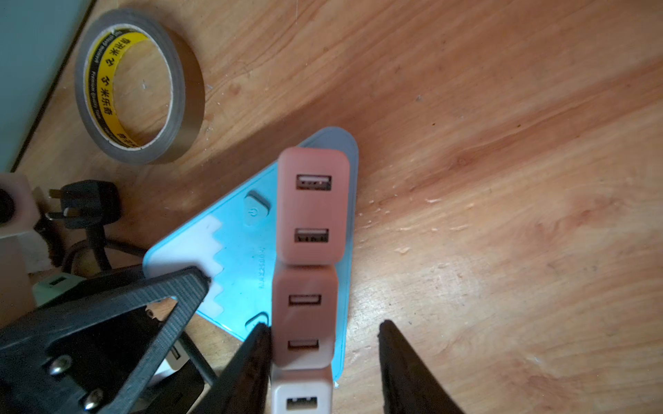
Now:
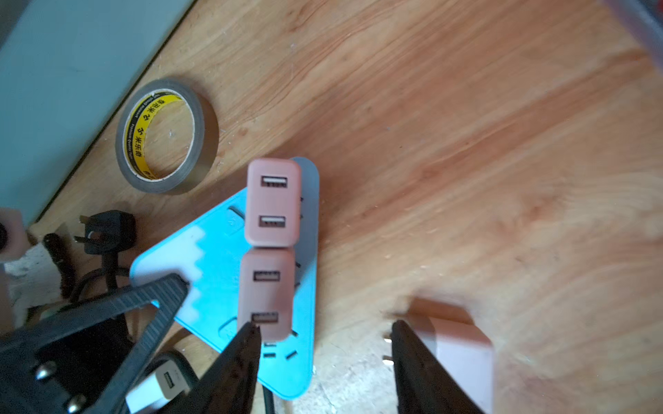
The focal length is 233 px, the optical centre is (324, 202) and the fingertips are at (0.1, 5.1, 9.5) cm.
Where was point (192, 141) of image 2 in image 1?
[172, 101]
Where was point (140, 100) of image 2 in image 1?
[97, 38]
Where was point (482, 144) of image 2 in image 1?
[538, 128]
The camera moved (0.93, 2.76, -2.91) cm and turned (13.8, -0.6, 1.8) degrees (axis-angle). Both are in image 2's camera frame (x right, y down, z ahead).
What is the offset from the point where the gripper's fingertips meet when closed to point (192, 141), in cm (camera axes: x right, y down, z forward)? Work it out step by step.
Same point in image 1: (172, 101)
Lens distortion: small
With the camera's turn undone = (172, 101) rotated by (-13.8, 0.6, -1.8) degrees = (183, 167)
Disparity in y = 167 - 141 = 26 px
Pixels from centre = 167 - 202 = -35 px
Depth = (focal length * move down - pixels from centre * move ahead) / disparity = (233 * 2.76 - (-35) * (-2.91)) / 26 = (643.08 - 101.85) / 26 = 541.23 / 26 = 20.8 cm
Right of the camera: about -11.8 cm
Down from the camera: about -5.1 cm
From the fingertips = (right, down, depth) - fingertips = (-11.8, -5.1, 20.8) - (0.1, 5.1, 9.5) = (-11.9, -10.2, 11.3) cm
Is that point where the fingertips would close? no
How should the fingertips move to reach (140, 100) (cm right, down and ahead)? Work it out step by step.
Same point in image 1: (97, 38)
Lens distortion: small
With the camera's turn undone = (97, 38) rotated by (-13.8, 0.6, -1.8) degrees = (125, 118)
Disparity in y = 118 - 100 = 18 px
Pixels from centre = 118 - 202 = -84 px
Depth = (focal length * move down - pixels from centre * move ahead) / disparity = (233 * 2.76 - (-84) * (-2.91)) / 18 = (643.08 - 244.44) / 18 = 398.64 / 18 = 22.1 cm
Right of the camera: about -17.5 cm
Down from the camera: about -9.1 cm
From the fingertips = (right, down, depth) - fingertips = (-17.5, -9.1, 22.1) - (0.1, 5.1, 9.5) = (-17.6, -14.2, 12.6) cm
Is that point where the fingertips would close? no
